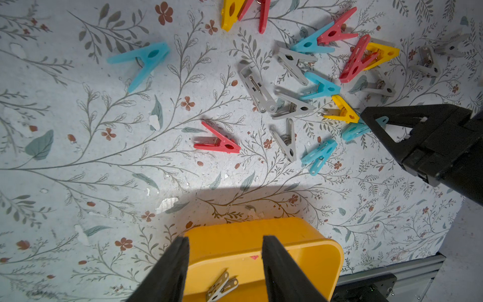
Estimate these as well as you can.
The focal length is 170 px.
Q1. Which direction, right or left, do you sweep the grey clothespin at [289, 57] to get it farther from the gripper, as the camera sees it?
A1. right

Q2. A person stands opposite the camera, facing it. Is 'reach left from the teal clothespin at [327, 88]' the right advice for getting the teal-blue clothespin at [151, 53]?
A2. no

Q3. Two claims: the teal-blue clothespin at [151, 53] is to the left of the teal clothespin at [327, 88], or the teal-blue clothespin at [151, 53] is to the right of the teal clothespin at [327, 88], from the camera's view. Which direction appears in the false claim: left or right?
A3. right

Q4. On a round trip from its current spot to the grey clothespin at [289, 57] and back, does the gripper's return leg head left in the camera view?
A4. yes

